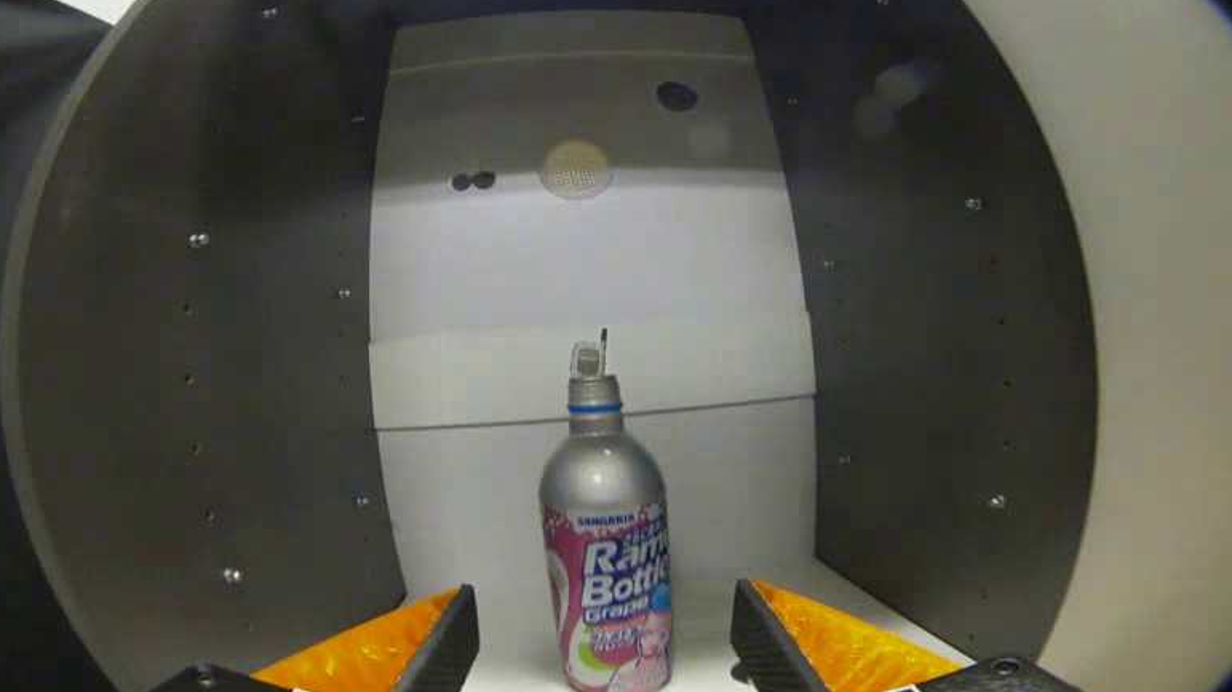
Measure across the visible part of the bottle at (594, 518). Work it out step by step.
Actual size ≈ 5.5 cm
Edges: (542, 524), (666, 512)
Apparent size = √((666 − 542)² + (524 − 512)²) = 125 px
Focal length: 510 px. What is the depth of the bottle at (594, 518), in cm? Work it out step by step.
Distance = focal length × actual size ÷ apparent size = 510 × 5.5 ÷ 125 = 22.4 cm
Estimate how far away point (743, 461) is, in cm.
37.3
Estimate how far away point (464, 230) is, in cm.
36.6
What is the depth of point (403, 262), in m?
0.359
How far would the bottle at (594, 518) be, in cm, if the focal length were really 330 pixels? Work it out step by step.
Distance = focal length × actual size ÷ apparent size = 330 × 5.5 ÷ 125 = 14.5 cm
